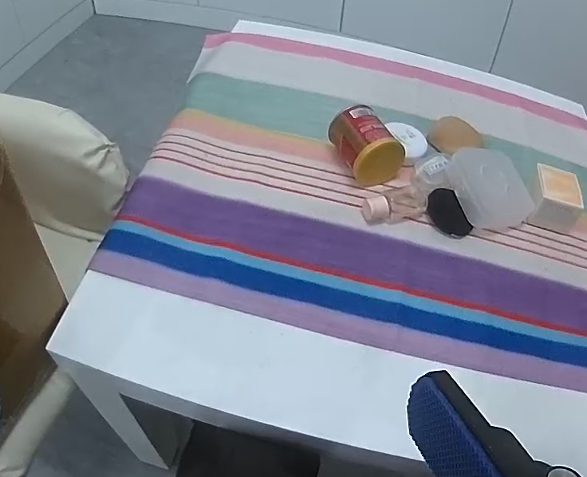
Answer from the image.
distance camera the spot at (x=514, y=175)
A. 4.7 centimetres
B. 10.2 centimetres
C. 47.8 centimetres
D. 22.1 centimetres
C. 47.8 centimetres
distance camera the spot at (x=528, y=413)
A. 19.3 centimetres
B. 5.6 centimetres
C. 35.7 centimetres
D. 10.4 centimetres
C. 35.7 centimetres
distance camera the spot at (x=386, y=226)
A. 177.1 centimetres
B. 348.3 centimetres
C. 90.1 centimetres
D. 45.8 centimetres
D. 45.8 centimetres
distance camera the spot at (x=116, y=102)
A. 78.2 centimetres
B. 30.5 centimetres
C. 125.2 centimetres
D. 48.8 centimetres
C. 125.2 centimetres
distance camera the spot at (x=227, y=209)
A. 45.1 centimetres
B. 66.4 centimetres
A. 45.1 centimetres
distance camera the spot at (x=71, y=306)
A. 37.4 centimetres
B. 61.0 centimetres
A. 37.4 centimetres
